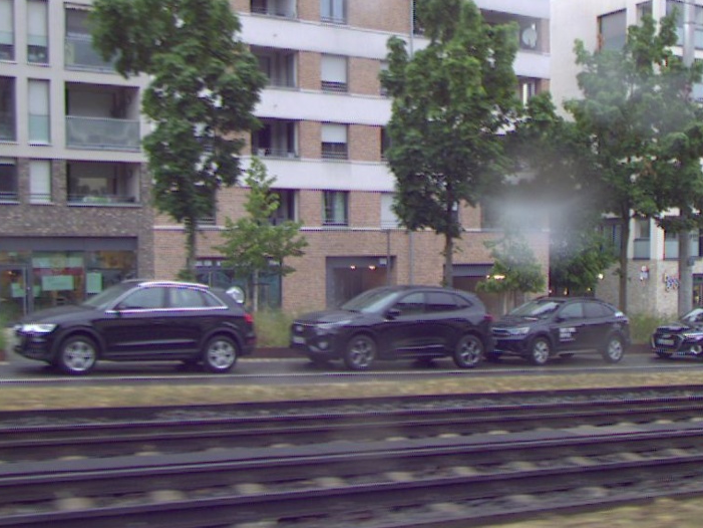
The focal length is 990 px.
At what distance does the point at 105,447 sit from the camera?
27.9 feet

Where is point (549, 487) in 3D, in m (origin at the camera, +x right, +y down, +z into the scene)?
(1.39, 1.50, 6.86)

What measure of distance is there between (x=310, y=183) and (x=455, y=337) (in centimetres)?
2368

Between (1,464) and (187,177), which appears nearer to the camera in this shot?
(1,464)

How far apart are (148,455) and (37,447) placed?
3.73ft

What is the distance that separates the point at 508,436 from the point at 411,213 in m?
15.6

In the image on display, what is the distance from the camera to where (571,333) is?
23.3m

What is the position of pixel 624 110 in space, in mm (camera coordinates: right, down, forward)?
(7606, -4093, 27696)

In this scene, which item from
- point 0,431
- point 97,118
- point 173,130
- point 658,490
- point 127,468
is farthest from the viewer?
point 97,118

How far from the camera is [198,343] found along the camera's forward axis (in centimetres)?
1804

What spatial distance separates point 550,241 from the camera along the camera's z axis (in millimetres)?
52204

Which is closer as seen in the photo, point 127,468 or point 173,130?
point 127,468

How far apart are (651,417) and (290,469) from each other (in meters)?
5.24

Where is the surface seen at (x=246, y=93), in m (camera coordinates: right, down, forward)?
(-2.28, -3.51, 21.47)

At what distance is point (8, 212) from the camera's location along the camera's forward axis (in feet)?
121

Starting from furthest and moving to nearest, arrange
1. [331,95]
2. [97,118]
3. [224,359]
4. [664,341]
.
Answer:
[331,95] → [97,118] → [664,341] → [224,359]

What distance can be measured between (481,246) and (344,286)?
7.16 meters

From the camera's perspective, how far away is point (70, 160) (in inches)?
1589

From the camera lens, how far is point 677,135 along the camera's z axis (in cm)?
2547

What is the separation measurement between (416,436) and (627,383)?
7.16 metres

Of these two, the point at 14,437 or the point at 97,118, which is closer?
the point at 14,437

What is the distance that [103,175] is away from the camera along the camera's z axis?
41.1 metres

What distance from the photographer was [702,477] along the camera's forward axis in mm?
7170
